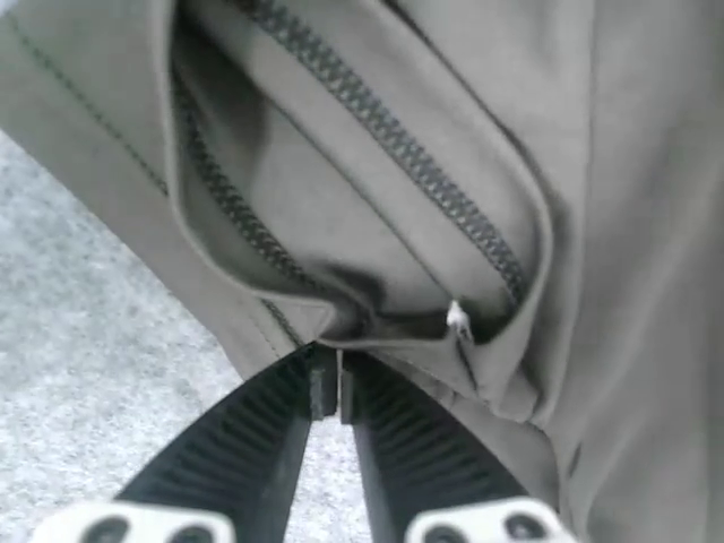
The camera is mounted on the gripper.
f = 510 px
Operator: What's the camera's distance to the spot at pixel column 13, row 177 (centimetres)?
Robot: 11.7 centimetres
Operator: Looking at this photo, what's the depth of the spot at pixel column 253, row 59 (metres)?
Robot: 0.098 metres
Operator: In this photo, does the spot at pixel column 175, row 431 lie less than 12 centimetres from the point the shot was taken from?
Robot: No
